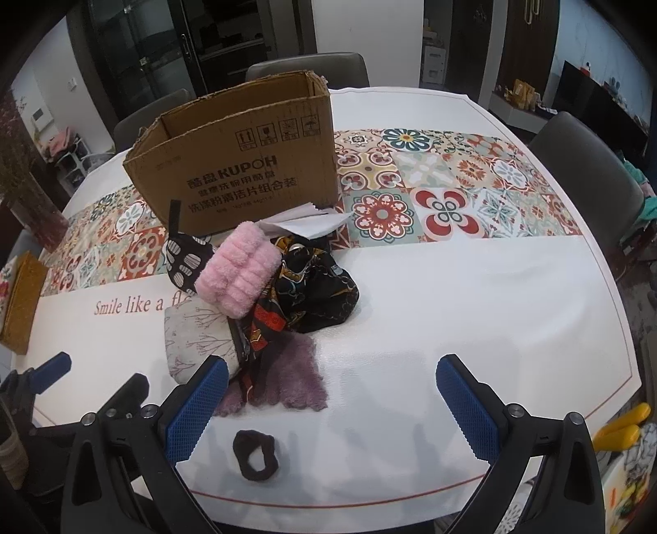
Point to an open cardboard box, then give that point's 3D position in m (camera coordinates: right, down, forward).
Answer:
[246, 173], at (-0.092, -0.119, 0.244)

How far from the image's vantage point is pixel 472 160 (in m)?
0.370

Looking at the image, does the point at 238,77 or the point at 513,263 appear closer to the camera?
the point at 513,263

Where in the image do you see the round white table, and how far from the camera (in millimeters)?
(472, 295), 248 millimeters

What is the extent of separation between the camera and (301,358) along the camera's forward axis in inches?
8.61

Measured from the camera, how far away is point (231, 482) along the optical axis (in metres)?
0.171

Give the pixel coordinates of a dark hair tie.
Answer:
[255, 453]

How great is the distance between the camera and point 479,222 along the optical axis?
297 millimetres

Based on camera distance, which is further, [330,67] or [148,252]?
[330,67]

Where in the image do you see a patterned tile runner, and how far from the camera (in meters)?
[444,189], 0.331 meters

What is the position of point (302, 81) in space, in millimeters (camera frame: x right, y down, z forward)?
(-43, -284, 273)

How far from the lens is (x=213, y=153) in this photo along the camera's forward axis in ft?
0.691

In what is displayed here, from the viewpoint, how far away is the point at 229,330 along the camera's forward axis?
0.211 metres

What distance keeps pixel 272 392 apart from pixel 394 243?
0.208 m

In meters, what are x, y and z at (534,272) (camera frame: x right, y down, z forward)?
(0.265, -0.015, 0.255)

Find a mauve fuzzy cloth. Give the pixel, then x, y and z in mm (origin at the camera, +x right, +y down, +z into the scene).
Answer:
[288, 377], at (-39, 84, 212)

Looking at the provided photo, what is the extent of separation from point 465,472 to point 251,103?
0.513 meters

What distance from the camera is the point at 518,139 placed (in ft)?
1.360

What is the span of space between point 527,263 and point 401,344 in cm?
21.2

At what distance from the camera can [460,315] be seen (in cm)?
23.9

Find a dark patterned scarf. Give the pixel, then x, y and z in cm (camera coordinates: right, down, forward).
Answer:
(312, 287), at (-1.7, 0.4, 21.2)

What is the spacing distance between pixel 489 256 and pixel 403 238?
114mm

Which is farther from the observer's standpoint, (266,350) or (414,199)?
(414,199)
